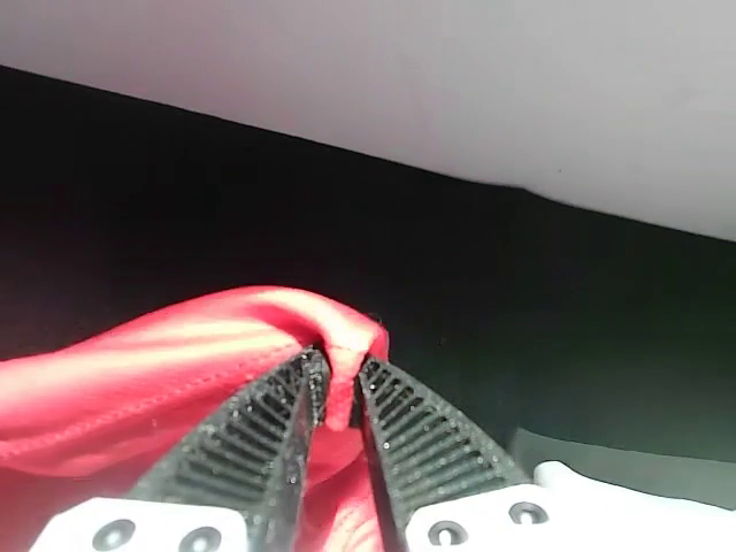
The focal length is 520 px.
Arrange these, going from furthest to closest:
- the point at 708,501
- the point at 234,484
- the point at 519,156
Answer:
the point at 519,156 > the point at 708,501 > the point at 234,484

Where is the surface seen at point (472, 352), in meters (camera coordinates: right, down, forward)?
(0.044, 0.036, 0.247)

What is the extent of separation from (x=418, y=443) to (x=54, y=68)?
10.96 inches

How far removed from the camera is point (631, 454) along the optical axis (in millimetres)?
225

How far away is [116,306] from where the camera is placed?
0.226m

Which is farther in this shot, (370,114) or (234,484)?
(370,114)

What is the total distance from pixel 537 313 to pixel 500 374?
0.040 metres

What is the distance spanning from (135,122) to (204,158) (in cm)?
4.1

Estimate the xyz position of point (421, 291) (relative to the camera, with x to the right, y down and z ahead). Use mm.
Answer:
(21, 7, 258)

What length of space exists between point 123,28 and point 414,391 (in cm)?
22.5

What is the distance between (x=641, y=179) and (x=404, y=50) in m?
0.143

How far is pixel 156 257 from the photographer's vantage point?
0.240m

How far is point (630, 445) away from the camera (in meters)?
0.237

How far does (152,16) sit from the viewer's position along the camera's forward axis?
0.758ft

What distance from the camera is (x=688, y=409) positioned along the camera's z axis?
0.826 ft

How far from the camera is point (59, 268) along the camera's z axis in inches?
9.03

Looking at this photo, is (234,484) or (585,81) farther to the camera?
(585,81)

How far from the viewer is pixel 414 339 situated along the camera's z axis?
0.245 metres

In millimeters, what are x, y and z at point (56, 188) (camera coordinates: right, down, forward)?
(-152, -42, 246)

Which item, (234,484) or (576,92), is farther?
(576,92)

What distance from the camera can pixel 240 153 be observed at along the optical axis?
274 mm

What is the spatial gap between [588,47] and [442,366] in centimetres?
14.8

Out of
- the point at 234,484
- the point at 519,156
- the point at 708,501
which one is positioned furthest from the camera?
the point at 519,156
